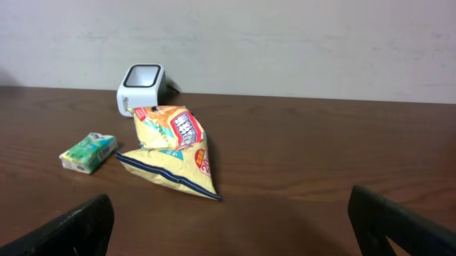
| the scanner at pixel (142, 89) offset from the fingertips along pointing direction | 39.6 centimetres |
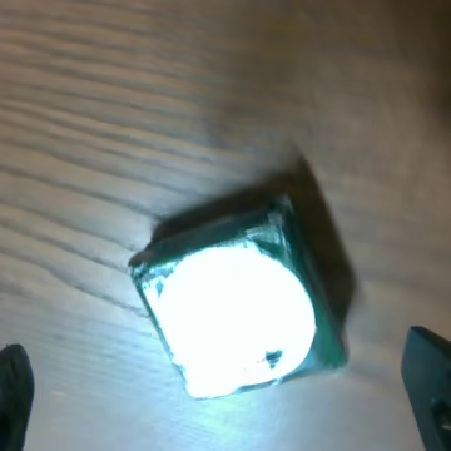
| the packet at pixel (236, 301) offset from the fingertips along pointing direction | 4.7 centimetres |
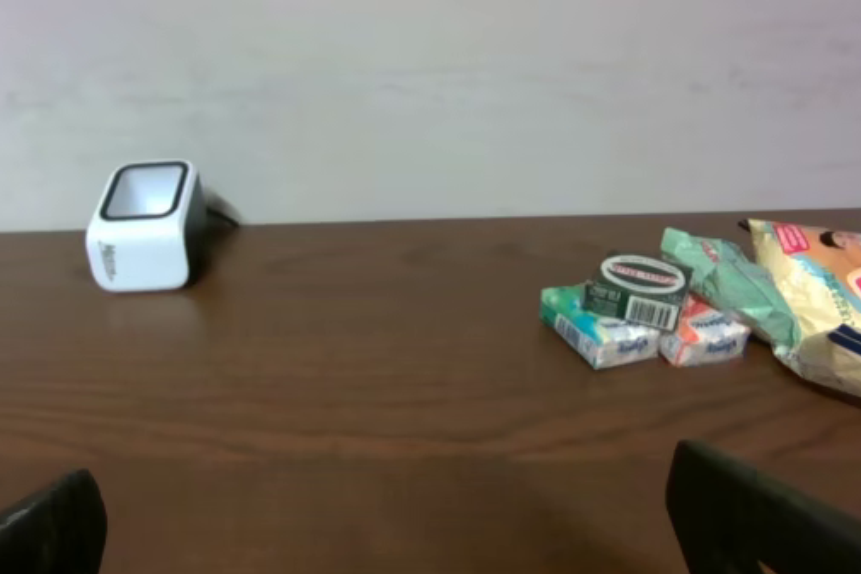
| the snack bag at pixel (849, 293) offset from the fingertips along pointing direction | 27.5 centimetres |
